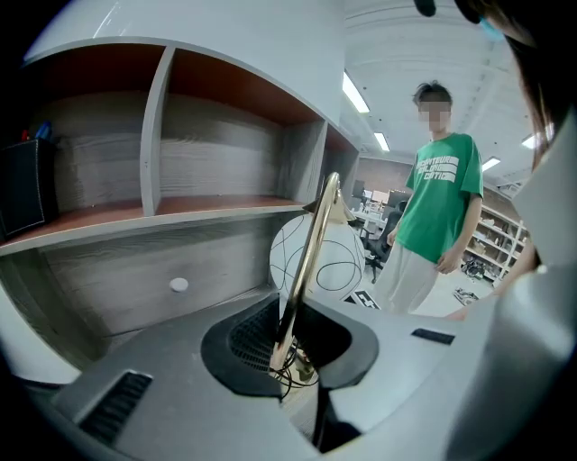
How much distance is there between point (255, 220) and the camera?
0.376 meters

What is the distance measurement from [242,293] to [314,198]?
1.272 ft

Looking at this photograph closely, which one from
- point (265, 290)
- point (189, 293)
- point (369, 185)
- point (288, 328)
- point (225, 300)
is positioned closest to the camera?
point (288, 328)

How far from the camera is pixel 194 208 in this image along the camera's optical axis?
161 mm

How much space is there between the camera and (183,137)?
0.620 feet

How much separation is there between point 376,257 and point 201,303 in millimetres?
2154

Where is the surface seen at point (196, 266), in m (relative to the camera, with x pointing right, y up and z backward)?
(-0.234, -0.098, -0.302)

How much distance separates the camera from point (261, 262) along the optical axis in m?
0.455

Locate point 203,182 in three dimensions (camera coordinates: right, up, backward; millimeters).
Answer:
(-178, 97, -248)

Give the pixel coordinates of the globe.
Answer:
(343, 260)

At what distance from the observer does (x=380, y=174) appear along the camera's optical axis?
397.9 cm

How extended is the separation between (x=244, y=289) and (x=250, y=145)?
44.2 centimetres

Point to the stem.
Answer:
[302, 270]

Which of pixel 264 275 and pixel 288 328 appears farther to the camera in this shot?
pixel 264 275

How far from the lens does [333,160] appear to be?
0.497 metres

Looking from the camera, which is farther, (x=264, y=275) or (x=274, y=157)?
(x=264, y=275)

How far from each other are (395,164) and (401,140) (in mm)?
1029

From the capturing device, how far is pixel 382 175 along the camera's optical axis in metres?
3.948

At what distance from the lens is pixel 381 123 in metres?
2.352
